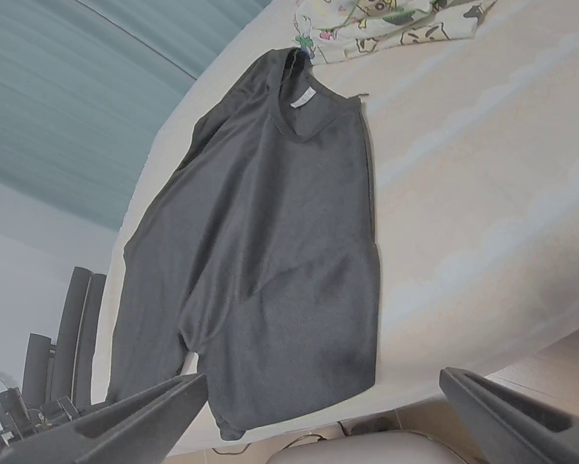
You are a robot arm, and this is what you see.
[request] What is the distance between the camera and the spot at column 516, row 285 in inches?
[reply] 3.6 inches
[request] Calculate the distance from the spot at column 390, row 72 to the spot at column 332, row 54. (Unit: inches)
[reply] 3.9 inches
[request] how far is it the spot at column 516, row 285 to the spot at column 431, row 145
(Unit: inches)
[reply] 3.8 inches
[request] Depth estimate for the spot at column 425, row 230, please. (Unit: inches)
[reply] 4.9 inches
